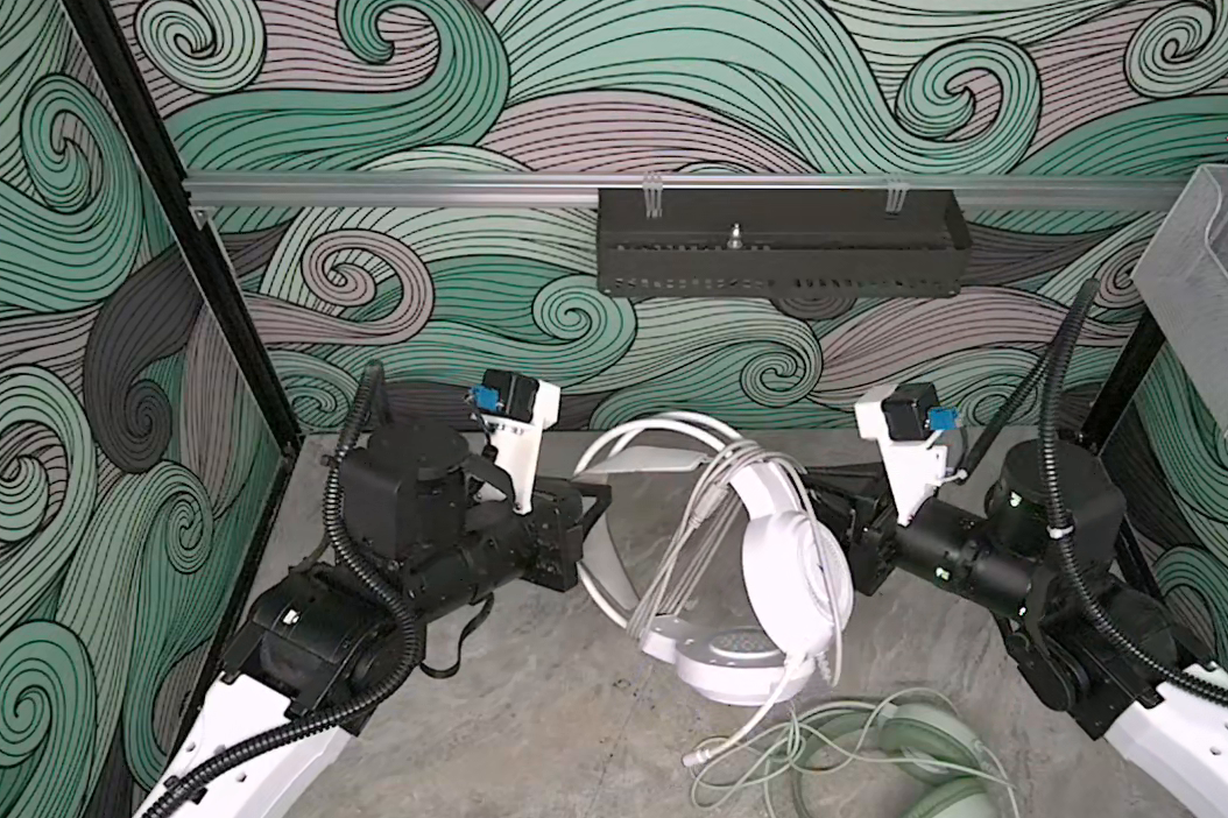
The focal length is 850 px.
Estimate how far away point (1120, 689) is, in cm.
48.2
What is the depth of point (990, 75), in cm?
90.2
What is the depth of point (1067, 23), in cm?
86.9
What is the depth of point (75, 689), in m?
0.834
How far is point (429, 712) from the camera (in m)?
0.964
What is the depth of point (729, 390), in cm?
123.8
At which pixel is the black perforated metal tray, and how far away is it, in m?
(795, 248), 0.977 m
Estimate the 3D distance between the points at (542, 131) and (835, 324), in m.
0.462
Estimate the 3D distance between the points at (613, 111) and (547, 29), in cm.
10.3
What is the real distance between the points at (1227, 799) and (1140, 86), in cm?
79.1
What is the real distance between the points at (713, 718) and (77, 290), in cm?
79.3
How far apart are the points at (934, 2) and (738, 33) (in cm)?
19.7
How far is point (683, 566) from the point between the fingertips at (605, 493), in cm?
11.0
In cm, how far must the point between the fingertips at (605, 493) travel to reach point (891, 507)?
21.8
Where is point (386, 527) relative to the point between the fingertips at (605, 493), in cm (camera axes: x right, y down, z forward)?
-10.8, 2.1, -20.2
